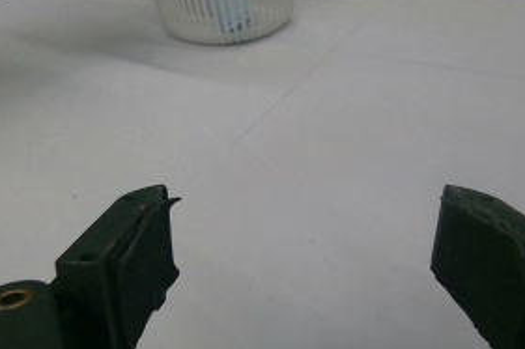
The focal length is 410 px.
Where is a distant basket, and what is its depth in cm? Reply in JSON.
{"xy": [219, 8], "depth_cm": 31.3}
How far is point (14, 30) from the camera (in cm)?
43.5
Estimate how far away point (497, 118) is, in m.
0.230
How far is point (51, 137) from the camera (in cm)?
27.0
